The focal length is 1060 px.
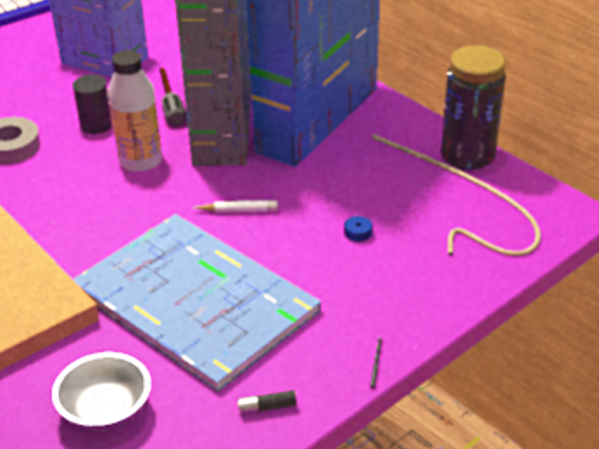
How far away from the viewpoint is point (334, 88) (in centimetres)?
122.8

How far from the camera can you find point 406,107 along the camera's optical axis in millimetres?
1302

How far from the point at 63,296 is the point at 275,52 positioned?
1.111 feet

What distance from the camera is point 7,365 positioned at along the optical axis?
38.37 inches

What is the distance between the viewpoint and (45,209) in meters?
1.156

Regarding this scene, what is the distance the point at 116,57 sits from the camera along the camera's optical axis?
1.145 m

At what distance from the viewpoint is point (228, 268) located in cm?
105.7

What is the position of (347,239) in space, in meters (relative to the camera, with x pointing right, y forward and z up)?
(0.051, 1.109, -0.015)

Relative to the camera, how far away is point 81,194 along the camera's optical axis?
3.860ft

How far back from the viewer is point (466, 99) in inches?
44.82

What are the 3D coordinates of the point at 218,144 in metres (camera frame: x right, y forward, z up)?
(-0.090, 1.195, 0.090)

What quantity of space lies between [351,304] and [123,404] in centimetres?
24.2

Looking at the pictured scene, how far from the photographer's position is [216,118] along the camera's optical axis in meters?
1.174

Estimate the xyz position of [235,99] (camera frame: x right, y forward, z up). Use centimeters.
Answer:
(-6.9, 115.8, 13.5)

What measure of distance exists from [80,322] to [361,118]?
0.454 m
